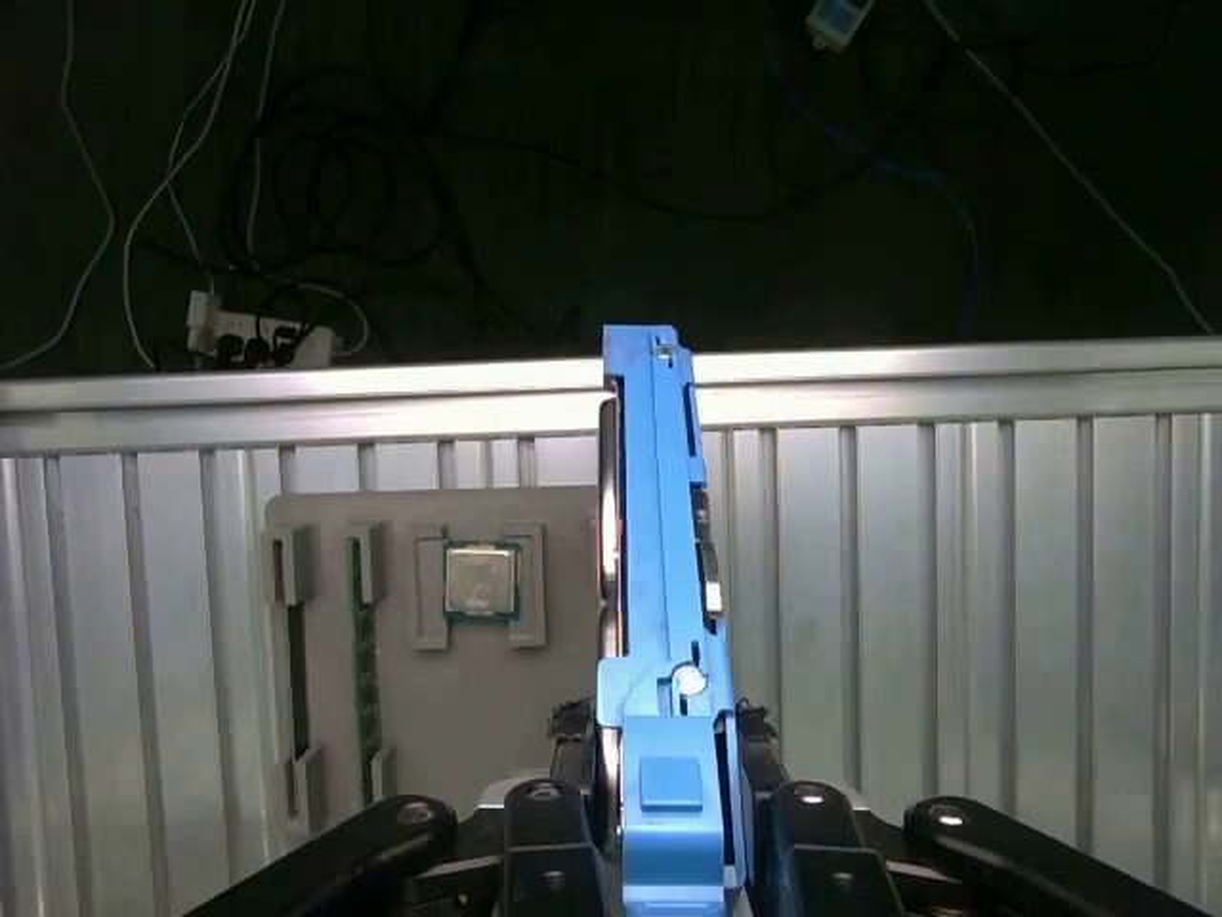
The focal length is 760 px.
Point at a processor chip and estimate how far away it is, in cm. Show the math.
Location: (482, 572)
Opposite edges: (481, 543), (481, 618)
Size in pixels = 618 - 543 = 75 px
Actual size ≈ 3.6 cm
Depth = focal length × actual size / size in pixels = 760 × 3.6 / 75 = 36.5 cm
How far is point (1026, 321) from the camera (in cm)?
120.2
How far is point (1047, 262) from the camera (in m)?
1.195
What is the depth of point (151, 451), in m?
0.375
